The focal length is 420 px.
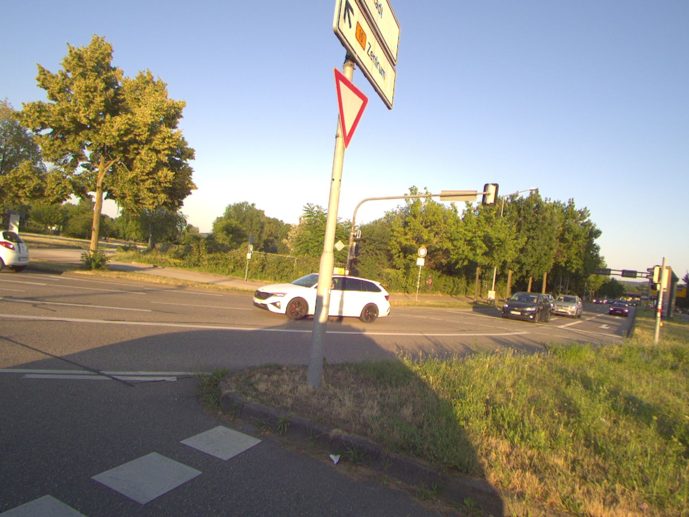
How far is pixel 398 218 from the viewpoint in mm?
34754

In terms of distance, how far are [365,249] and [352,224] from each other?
209 centimetres

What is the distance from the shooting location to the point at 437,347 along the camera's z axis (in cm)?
1040

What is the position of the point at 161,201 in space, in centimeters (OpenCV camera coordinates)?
(-859, -256, 1994)

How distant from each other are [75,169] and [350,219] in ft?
61.3

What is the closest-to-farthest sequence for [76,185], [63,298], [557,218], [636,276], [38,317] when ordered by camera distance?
[38,317], [63,298], [76,185], [557,218], [636,276]

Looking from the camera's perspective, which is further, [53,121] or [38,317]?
[53,121]

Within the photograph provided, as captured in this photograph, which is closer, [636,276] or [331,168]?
[331,168]

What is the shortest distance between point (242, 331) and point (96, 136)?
14.3 metres

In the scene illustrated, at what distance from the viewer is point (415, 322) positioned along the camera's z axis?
1596 centimetres

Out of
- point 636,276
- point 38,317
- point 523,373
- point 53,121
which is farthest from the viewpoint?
point 636,276

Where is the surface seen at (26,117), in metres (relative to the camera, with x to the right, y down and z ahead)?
(-13.67, -5.82, 18.27)

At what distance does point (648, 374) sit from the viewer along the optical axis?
8.16 metres

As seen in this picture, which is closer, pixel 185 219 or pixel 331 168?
pixel 331 168

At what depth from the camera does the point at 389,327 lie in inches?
535

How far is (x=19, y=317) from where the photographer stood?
25.0 ft

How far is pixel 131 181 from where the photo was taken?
62.5 feet

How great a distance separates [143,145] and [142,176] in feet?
7.64

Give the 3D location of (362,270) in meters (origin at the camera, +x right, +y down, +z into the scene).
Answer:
(1.39, 0.90, 32.67)

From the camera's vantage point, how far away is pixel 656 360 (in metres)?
9.68

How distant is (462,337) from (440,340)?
154 centimetres

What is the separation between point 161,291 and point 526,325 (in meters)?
16.8

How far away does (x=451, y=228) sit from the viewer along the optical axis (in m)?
34.2
